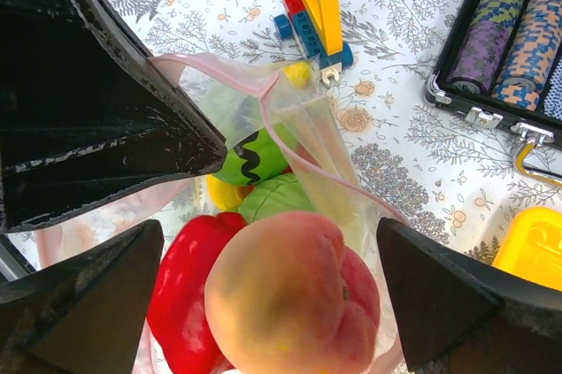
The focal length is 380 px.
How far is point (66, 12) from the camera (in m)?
0.081
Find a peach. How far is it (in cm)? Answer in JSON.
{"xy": [291, 293], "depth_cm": 14.0}
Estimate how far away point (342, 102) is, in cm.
41.8
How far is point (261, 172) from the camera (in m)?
0.259
